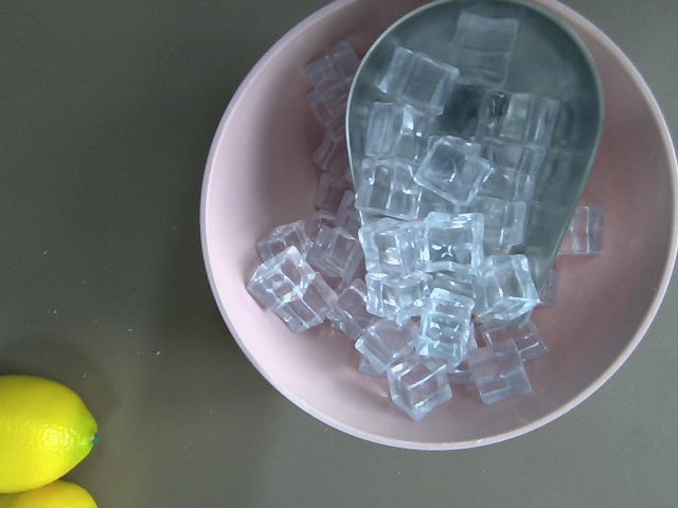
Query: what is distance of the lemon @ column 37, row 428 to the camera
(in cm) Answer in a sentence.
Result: The distance between the lens and the lemon @ column 37, row 428 is 28.5 centimetres.
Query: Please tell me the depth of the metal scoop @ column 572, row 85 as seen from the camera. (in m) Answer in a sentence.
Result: The metal scoop @ column 572, row 85 appears at a camera distance of 0.190 metres.
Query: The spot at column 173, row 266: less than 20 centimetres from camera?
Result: no
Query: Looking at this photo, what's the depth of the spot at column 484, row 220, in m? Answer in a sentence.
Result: The z-distance from the camera to the spot at column 484, row 220 is 0.215 metres.
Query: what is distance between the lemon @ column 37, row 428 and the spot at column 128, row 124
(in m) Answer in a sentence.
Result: The estimated distance from the spot at column 128, row 124 to the lemon @ column 37, row 428 is 0.190 metres.
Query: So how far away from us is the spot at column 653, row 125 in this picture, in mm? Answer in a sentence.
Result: The distance between the lens and the spot at column 653, row 125 is 205 millimetres.
